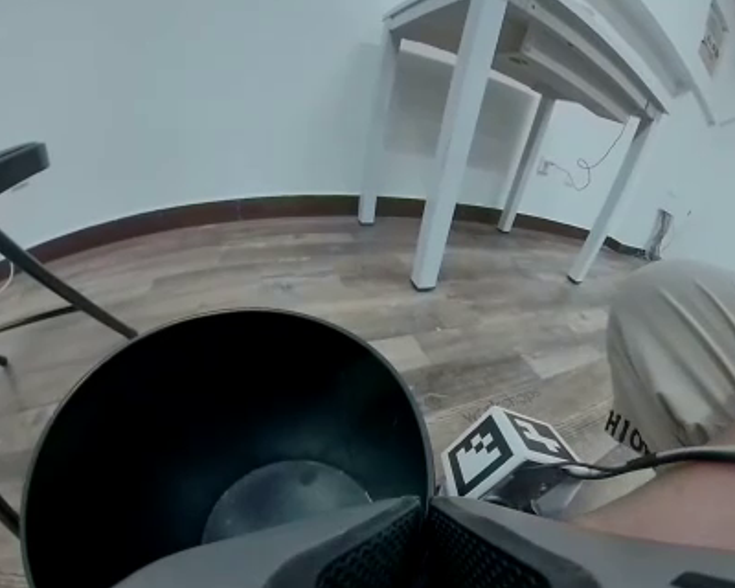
Q1. how about the spot at pixel (572, 228), is it farther than 3 m from the camera
(Y/N)
A1. N

Q2. how about the spot at pixel (546, 395), is it farther than 0.3 m from the camera
(Y/N)
A2. Y

Q3. how about the spot at pixel (348, 311), is it farther than 0.38 m from the camera
(Y/N)
A3. Y

